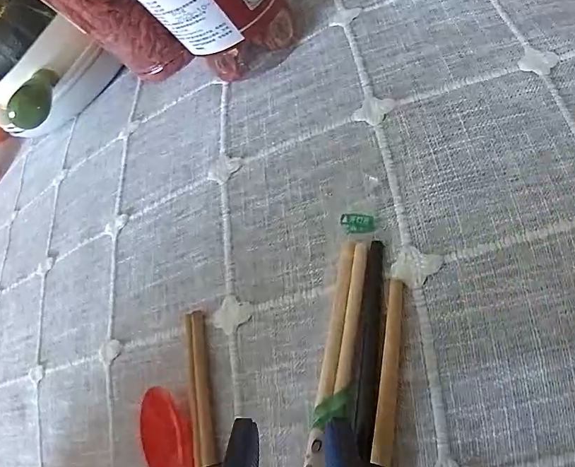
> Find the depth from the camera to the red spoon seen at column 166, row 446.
151 mm.
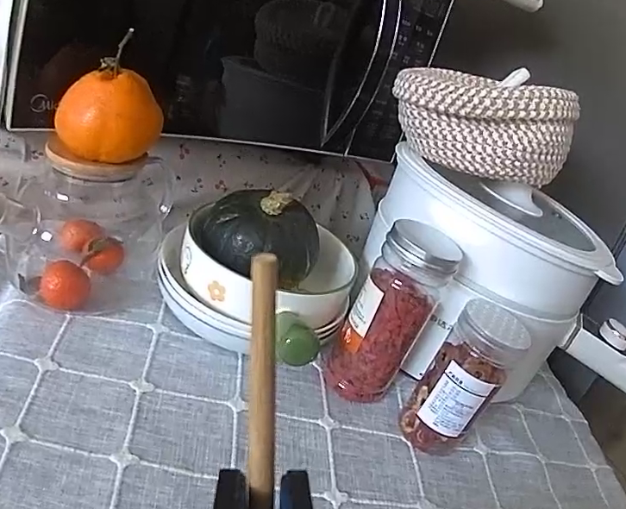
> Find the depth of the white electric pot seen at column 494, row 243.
401 mm.
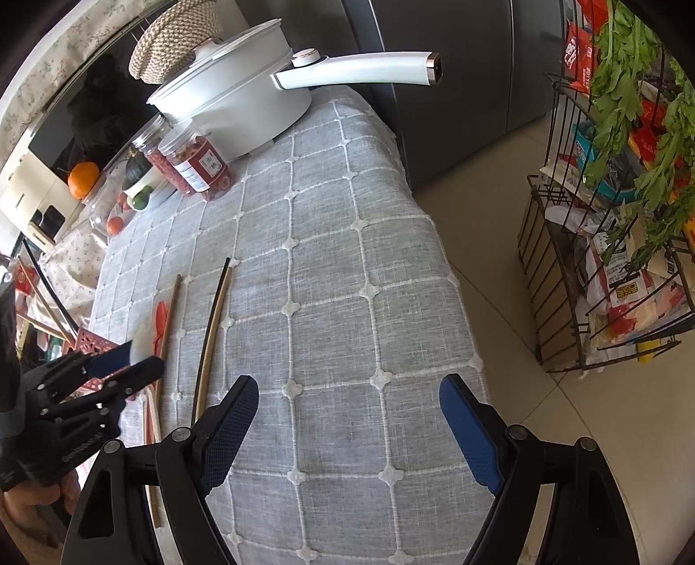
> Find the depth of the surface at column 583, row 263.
239 mm.
